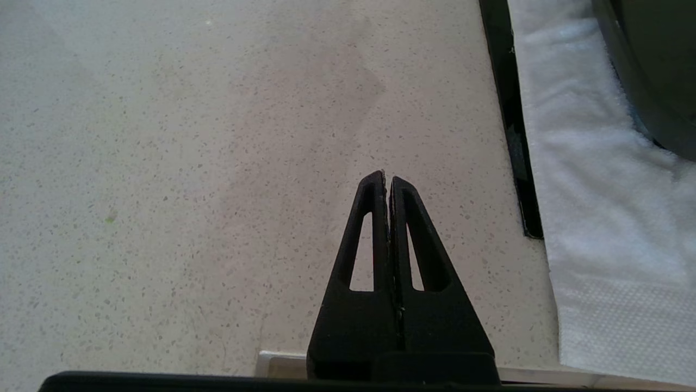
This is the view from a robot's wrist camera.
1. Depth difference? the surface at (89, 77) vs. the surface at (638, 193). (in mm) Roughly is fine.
Roughly 88mm.
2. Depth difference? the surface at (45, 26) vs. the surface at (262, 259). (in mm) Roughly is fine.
Roughly 150mm.
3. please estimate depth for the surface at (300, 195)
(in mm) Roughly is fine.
The depth is 303mm.
